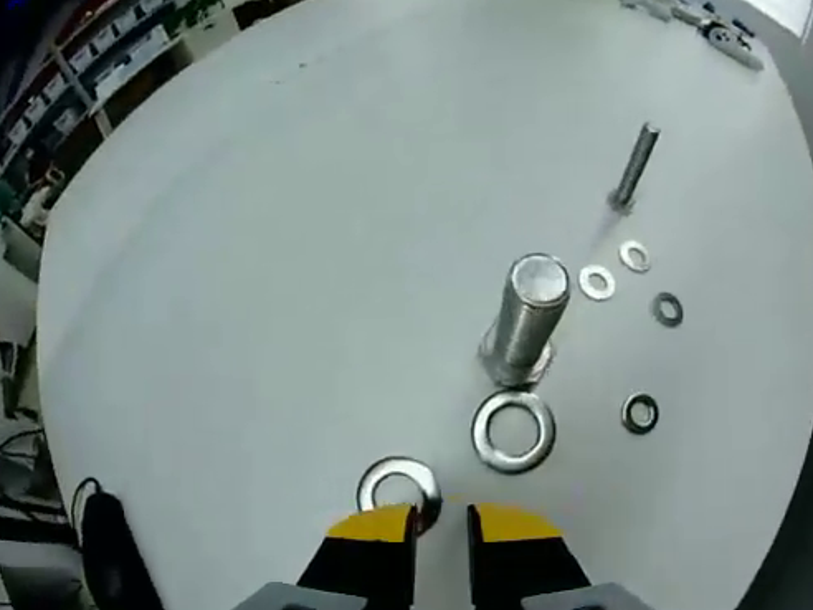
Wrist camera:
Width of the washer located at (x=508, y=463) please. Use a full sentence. In reality, the washer located at (x=508, y=463) is 36 mm wide.
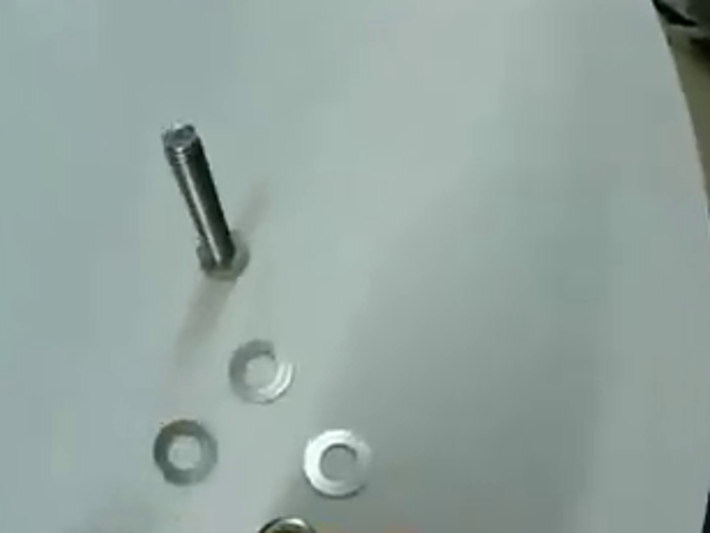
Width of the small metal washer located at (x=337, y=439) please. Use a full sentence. In reality, the small metal washer located at (x=337, y=439) is 19 mm wide.
